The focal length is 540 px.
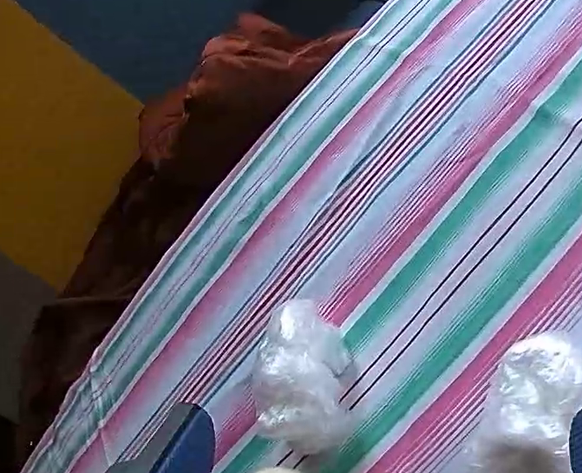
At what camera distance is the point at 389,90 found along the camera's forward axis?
1.076 ft

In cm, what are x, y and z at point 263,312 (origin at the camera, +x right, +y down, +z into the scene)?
(-1.7, 4.4, 31.1)

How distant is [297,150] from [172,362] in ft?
0.554

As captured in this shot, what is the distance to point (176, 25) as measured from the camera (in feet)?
2.658

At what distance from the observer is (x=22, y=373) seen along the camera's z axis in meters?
0.695

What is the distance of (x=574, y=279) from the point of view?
0.188 m

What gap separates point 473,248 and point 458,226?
16 millimetres

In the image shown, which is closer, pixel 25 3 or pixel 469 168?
pixel 469 168

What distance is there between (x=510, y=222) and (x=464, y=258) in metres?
0.026

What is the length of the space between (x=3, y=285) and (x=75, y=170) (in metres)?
0.280

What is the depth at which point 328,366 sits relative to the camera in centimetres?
23.4

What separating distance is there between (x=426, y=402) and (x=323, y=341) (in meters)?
0.055

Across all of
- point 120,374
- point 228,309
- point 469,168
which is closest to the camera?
point 469,168

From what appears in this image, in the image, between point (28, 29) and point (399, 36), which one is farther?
point (28, 29)

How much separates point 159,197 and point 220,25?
0.322 m

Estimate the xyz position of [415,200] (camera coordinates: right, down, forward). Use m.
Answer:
(0.064, -0.019, 0.270)

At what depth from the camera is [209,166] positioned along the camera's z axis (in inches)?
19.31

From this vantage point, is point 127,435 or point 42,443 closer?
point 127,435

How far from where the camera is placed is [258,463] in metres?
0.260

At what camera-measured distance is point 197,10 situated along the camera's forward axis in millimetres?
808

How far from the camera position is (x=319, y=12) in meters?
0.844

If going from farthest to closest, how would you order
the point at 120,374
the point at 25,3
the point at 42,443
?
the point at 25,3 > the point at 42,443 > the point at 120,374

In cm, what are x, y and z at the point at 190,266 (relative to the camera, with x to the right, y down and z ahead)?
(-7.6, 2.1, 39.4)
